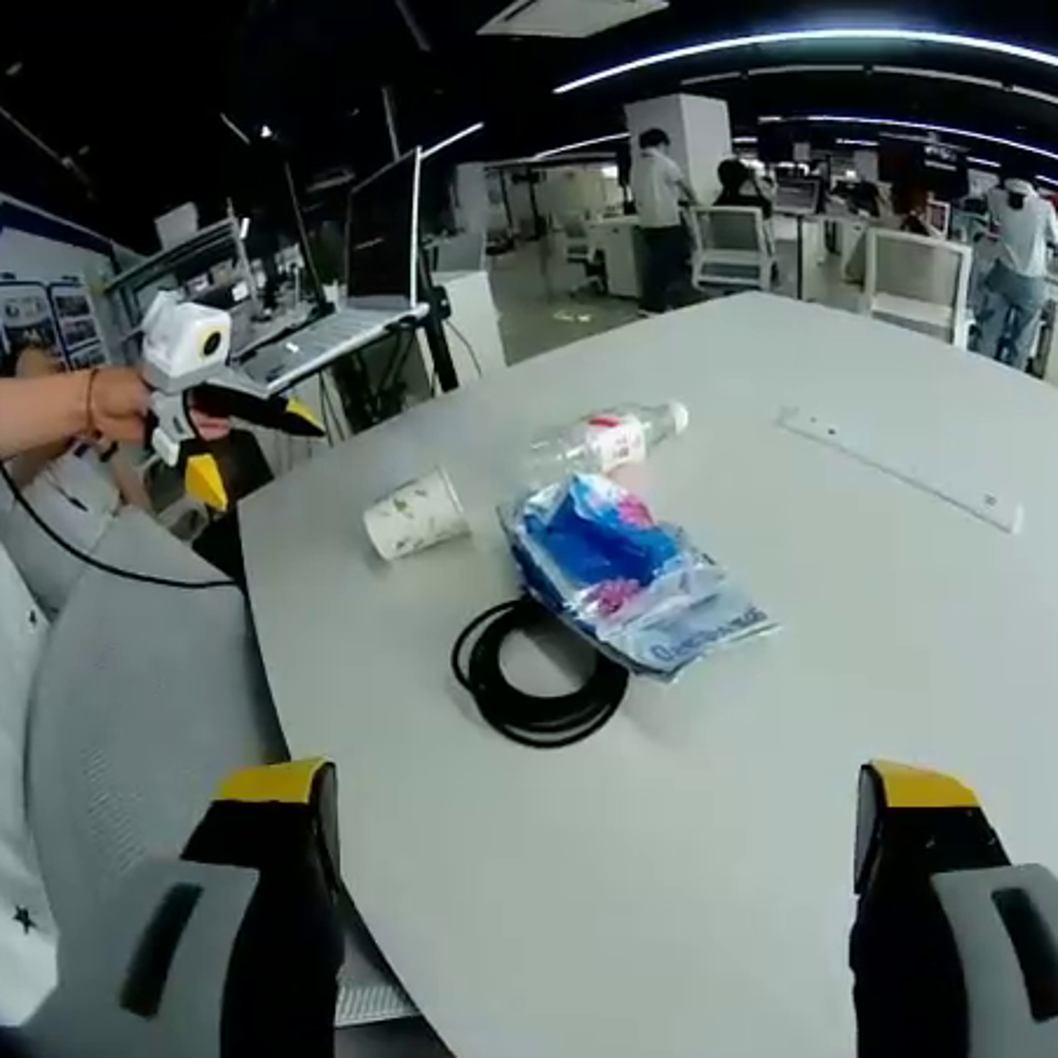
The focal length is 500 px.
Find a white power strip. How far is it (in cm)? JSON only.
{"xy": [995, 510], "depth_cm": 36.4}
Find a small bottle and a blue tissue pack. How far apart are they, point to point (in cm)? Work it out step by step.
Small bottle: at (604, 439), depth ~ 44.7 cm
Blue tissue pack: at (620, 575), depth ~ 30.4 cm
Offset across the image ~ 11.6 cm
Depth offset = 44.7 - 30.4 = 14.3 cm
Total distance = sqrt(offset across the image**2 + depth offset**2) = sqrt(11.6**2 + 14.3**2) = 18.4 cm
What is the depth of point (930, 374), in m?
0.62
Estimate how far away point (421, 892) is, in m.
0.20
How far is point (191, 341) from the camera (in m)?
0.27
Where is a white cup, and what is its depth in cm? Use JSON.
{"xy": [423, 514], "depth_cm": 39.0}
